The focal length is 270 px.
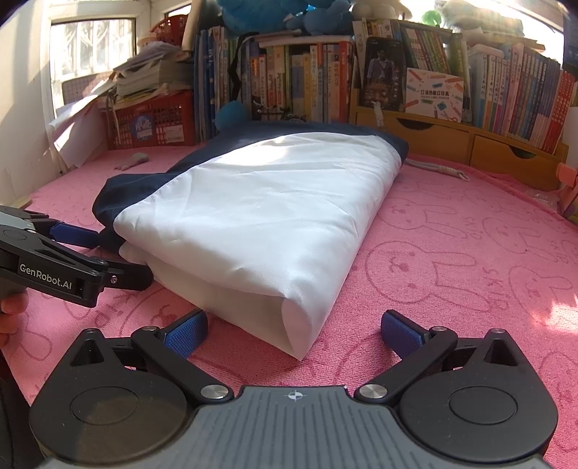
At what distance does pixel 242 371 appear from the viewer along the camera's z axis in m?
0.128

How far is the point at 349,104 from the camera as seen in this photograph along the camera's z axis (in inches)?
18.79

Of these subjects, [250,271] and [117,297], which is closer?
[250,271]

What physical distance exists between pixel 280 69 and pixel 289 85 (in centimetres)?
4.4

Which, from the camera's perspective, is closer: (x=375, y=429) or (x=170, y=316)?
(x=375, y=429)

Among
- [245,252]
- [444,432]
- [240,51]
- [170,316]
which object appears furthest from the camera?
[240,51]

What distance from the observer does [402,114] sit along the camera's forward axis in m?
0.446

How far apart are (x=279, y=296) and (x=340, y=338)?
5.5 centimetres

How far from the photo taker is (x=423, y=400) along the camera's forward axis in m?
0.050

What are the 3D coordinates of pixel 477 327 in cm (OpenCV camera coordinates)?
(11.9, 5.2, 14.2)

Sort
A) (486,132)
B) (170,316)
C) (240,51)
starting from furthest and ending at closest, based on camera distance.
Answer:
(240,51) → (486,132) → (170,316)

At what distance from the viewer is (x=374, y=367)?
0.129m

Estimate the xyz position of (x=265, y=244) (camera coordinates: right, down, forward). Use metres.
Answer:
(-0.015, -0.002, 0.132)

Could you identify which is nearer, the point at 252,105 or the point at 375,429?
the point at 375,429

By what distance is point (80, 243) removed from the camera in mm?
207

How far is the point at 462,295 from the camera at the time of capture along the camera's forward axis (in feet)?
0.553

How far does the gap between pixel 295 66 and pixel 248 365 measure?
0.588 meters

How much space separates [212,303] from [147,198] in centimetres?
11.9

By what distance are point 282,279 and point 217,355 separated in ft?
0.203

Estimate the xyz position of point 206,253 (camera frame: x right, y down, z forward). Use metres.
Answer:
(-0.046, 0.003, 0.135)

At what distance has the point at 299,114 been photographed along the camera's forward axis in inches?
21.85

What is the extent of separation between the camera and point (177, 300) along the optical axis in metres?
0.169

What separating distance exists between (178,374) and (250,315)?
0.259 ft
